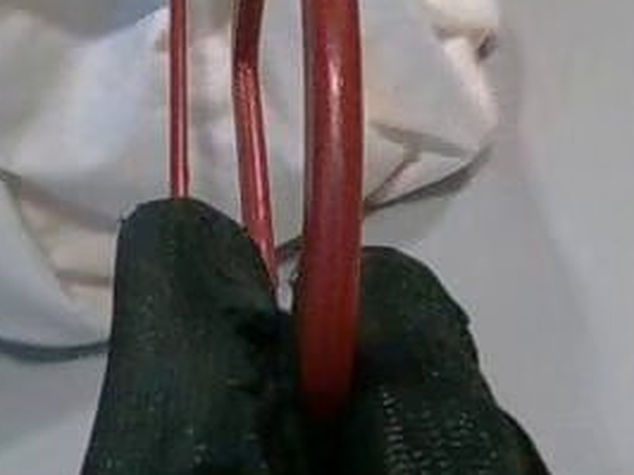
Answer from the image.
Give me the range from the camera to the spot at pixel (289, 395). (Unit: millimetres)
Roughly 68 millimetres
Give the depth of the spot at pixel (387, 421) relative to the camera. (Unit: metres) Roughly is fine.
Roughly 0.07 metres
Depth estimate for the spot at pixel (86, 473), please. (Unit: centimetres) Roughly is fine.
Roughly 6 centimetres
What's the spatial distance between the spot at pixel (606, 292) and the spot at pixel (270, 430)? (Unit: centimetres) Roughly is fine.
Roughly 22 centimetres
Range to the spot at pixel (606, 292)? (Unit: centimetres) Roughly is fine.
Roughly 26 centimetres
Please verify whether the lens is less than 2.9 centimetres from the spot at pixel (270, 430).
Nope
